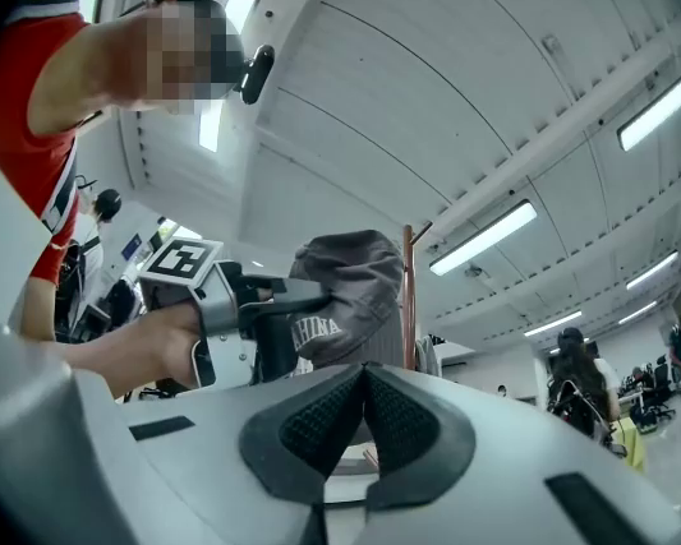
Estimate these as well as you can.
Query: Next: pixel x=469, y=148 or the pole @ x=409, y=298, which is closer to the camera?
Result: the pole @ x=409, y=298
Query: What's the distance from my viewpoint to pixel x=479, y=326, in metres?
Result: 3.35 metres
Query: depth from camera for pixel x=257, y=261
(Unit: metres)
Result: 2.98 metres
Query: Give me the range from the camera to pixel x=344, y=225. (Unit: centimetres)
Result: 220 centimetres
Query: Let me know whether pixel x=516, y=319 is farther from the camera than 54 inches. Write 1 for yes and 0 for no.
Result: 1
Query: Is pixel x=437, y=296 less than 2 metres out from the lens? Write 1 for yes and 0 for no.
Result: 0
